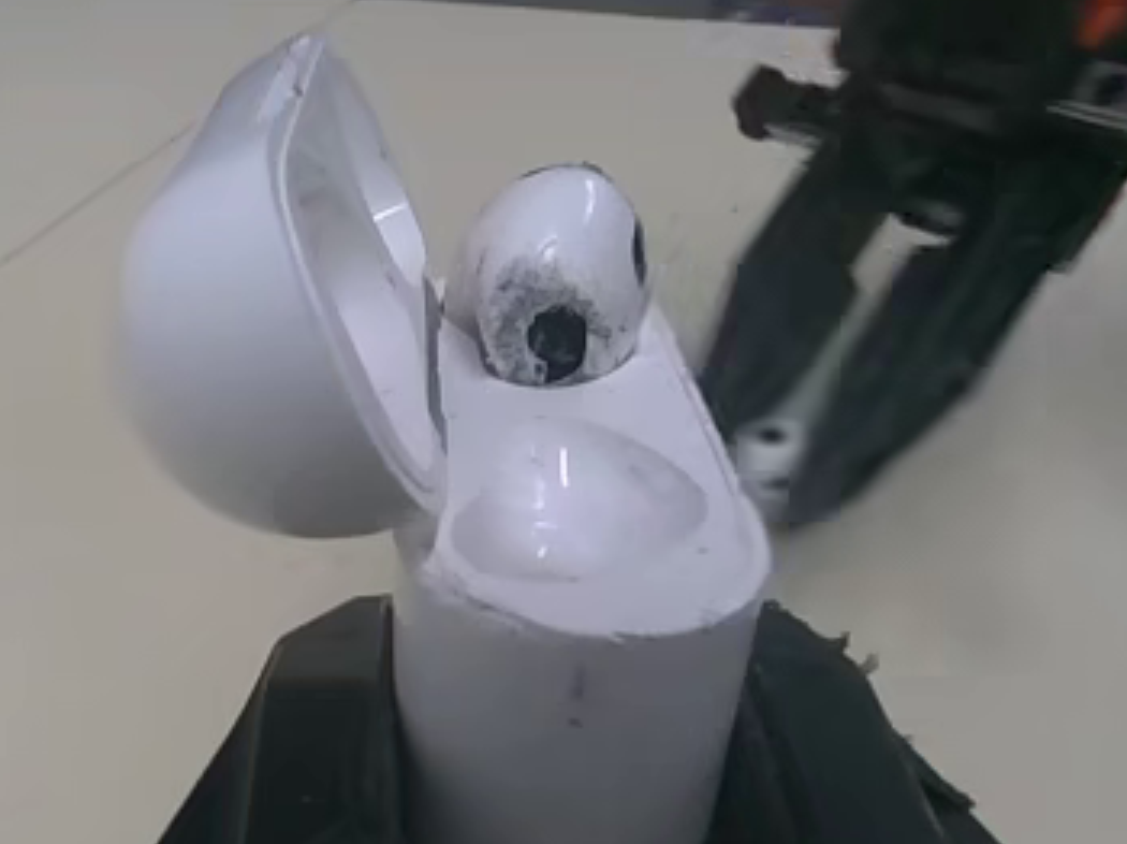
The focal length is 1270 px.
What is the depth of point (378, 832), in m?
0.064
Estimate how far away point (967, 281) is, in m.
0.187
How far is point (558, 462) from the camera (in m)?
0.071
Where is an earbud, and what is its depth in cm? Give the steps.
Location: (552, 278)
Opposite edges: (452, 275), (645, 275)
Apparent span = 645 - 452 = 193 px
True span ≈ 1.2 cm
Distance from the camera = focal length · true span / apparent span = 1270 · 1.2 / 193 = 7.9 cm
